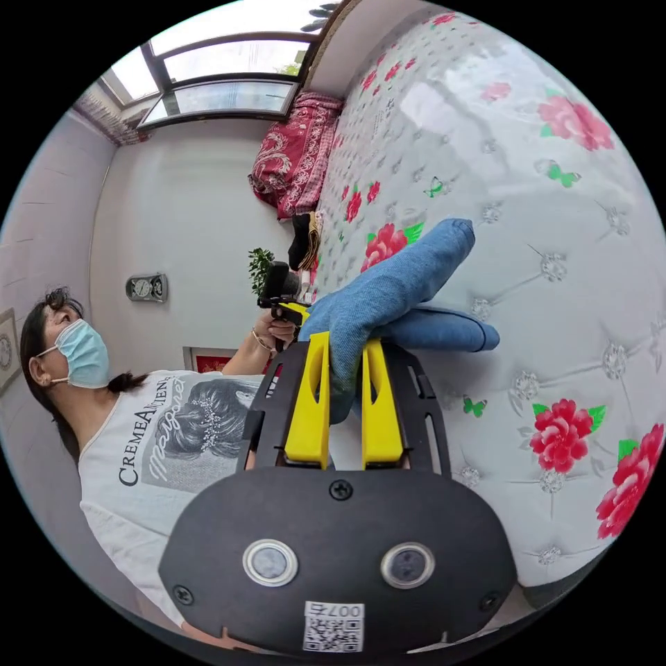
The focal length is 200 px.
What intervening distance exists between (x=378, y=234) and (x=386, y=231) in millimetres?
41

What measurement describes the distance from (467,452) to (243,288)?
2047 mm

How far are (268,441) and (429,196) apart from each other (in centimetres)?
44.5

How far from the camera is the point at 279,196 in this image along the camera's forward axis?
1348mm

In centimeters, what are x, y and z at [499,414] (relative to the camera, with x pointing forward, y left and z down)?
(17.0, -19.0, 8.5)

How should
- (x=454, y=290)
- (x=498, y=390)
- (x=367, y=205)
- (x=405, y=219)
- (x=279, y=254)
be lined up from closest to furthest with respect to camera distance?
(x=498, y=390) < (x=454, y=290) < (x=405, y=219) < (x=367, y=205) < (x=279, y=254)

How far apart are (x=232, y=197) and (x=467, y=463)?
2266mm

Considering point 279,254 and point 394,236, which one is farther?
point 279,254

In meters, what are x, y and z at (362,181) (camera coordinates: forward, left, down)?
(0.581, -0.099, -0.592)

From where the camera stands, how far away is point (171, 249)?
1.380 m

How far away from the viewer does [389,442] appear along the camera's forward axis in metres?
0.062

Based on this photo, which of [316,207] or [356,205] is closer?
[356,205]

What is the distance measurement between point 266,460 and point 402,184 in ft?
1.835

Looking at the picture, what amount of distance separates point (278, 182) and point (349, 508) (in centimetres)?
180.3

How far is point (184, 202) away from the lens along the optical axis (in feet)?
4.118

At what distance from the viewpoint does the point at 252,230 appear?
5.250ft

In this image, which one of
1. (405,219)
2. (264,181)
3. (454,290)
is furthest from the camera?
(264,181)

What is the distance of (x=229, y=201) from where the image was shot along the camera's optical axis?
1414mm

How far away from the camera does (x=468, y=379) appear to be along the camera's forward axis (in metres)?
0.219

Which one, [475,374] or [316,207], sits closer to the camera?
[475,374]

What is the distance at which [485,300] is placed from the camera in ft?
0.671

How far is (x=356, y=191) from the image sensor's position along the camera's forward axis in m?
0.627

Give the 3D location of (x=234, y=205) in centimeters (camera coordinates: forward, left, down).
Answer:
(144.9, 96.7, -128.1)
